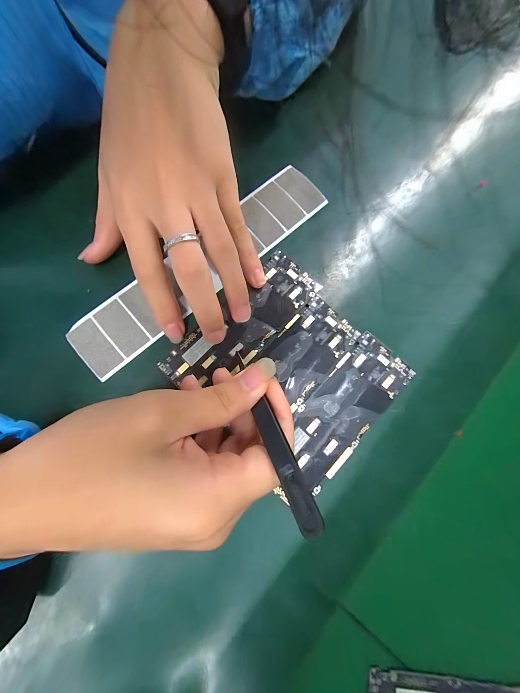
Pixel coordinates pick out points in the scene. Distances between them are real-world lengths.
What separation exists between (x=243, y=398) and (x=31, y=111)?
22.2cm

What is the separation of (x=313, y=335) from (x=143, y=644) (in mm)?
214

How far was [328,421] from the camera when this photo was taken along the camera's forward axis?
0.179m

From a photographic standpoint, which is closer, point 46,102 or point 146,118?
point 146,118

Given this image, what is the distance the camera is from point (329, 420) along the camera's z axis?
0.179 m

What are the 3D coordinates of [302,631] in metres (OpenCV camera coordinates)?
(0.025, 0.170, 0.157)

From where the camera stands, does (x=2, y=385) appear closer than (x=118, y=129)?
No

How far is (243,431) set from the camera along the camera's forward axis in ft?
0.526

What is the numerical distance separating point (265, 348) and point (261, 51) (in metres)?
0.205

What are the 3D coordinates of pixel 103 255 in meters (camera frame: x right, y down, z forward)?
(-0.114, -0.067, 0.193)

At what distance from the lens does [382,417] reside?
178 millimetres

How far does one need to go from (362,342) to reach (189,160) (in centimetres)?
16.1

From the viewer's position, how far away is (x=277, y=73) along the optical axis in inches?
7.81

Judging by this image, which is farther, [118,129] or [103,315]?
[103,315]

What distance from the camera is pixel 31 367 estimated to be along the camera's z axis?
7.36 inches

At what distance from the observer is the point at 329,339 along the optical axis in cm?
19.1

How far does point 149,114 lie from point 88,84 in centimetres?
9.3

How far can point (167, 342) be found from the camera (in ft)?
0.616

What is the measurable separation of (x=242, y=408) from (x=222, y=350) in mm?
60

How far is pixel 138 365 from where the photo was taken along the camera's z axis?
0.185 m

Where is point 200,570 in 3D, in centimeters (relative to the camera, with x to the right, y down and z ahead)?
(-3.7, 13.9, 16.3)
